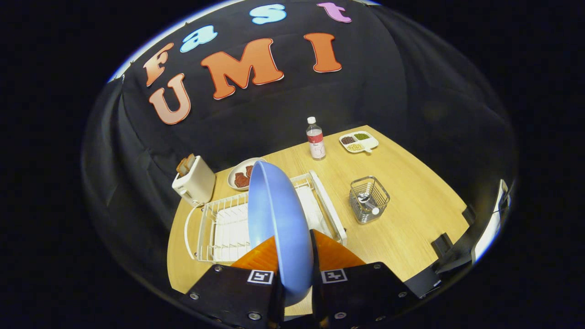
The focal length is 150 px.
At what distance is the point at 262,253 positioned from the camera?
3.66 inches

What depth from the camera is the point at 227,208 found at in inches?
19.37

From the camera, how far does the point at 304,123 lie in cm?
75.2

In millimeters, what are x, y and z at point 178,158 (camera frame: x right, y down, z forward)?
(-750, -88, 727)

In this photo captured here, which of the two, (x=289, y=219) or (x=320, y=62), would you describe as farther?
(x=320, y=62)

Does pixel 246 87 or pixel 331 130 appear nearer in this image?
pixel 246 87

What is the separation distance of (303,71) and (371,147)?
0.512 meters

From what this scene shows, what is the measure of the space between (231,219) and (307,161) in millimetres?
396

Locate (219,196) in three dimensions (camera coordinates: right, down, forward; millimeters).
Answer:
(-327, 128, 569)

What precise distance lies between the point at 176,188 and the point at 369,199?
2.236 feet

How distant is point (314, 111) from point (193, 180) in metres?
0.667

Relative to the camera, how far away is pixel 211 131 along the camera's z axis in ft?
2.218

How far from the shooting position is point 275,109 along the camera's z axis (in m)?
0.673

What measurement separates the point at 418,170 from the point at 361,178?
28.5 centimetres

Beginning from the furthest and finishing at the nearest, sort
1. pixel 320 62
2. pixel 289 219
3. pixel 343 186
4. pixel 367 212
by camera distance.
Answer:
pixel 320 62 > pixel 343 186 > pixel 367 212 > pixel 289 219

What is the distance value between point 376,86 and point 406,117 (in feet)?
1.050

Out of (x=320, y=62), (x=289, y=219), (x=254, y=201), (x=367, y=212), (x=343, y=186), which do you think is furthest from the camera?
(x=320, y=62)

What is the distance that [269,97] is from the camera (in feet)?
2.045

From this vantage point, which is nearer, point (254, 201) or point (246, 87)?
point (254, 201)

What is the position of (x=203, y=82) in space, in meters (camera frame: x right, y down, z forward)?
(-0.442, -0.481, 0.485)

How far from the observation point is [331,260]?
0.081 metres

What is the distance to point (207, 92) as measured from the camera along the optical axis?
0.532 metres

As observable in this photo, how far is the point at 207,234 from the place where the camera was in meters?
0.416
